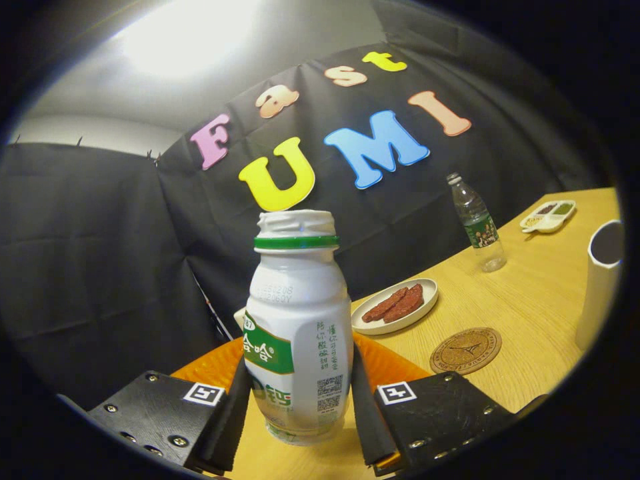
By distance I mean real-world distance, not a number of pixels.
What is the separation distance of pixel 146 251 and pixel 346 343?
1.04m

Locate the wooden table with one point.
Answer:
[533,301]

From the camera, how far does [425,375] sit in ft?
0.24

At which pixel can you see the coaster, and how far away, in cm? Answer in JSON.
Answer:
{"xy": [465, 349], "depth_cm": 17.1}

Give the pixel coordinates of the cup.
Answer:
(599, 293)

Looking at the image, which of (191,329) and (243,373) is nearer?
(243,373)

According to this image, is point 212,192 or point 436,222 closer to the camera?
point 436,222

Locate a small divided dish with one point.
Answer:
(547,216)

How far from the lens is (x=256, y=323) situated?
8.7 cm

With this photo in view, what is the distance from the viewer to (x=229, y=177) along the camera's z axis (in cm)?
92.9

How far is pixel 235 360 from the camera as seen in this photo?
0.09 m

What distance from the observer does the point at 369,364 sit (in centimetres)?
9.2

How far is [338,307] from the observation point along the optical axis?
92mm

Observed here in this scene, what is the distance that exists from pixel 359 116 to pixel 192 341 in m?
1.30

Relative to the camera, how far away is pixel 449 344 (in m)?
0.20

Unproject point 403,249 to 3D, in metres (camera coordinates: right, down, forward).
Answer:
(0.300, 0.035, 0.743)

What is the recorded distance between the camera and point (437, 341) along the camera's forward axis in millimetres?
221

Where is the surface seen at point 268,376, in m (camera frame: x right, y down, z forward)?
(-0.023, 0.072, 0.080)

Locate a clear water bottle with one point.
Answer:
[478, 225]

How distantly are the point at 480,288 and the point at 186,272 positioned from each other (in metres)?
1.11

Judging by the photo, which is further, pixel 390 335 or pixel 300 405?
pixel 390 335

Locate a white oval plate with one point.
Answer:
(423, 292)

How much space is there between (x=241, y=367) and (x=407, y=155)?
0.87 m
